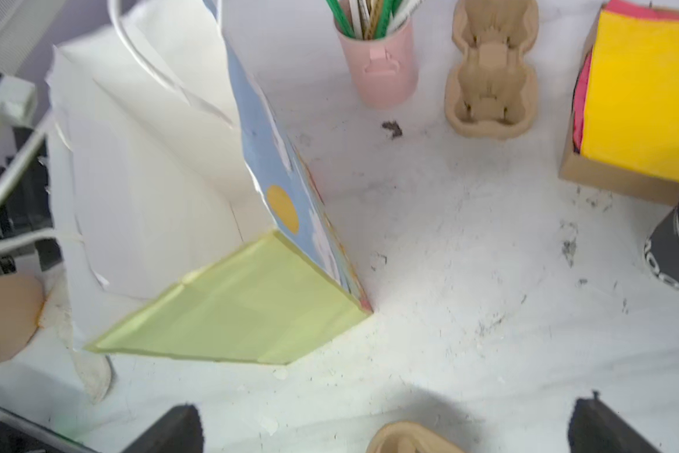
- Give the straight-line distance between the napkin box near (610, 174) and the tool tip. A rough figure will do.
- Roughly 17 in
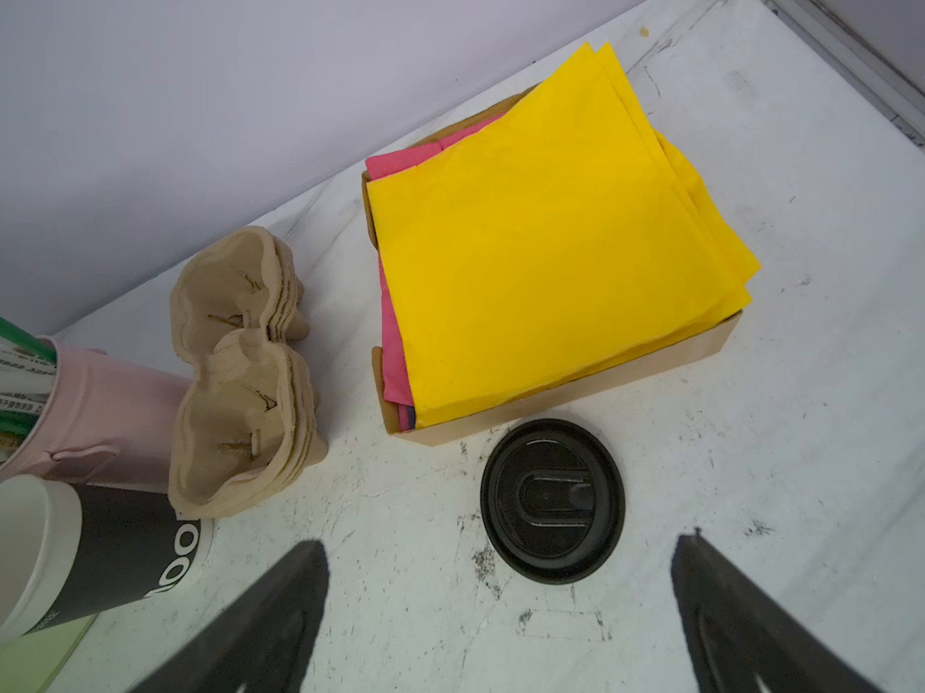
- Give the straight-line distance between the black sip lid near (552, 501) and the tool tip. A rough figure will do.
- Roughly 6 in
